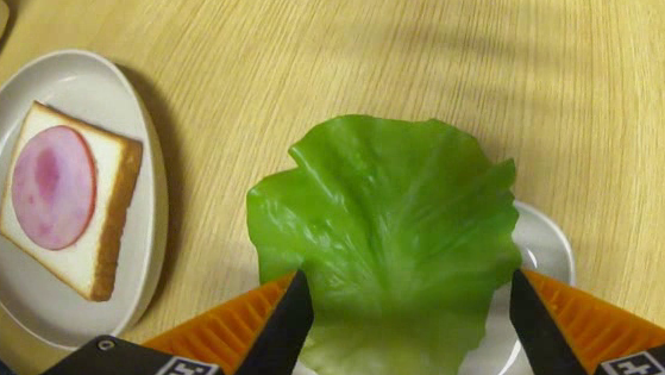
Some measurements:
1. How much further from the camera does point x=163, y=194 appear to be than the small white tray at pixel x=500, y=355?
~24 mm
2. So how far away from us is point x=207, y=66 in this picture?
~217 mm
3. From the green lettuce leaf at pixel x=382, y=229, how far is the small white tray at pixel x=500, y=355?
~103 mm
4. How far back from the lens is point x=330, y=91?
~204 mm
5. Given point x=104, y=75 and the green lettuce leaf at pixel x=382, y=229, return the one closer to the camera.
the green lettuce leaf at pixel x=382, y=229
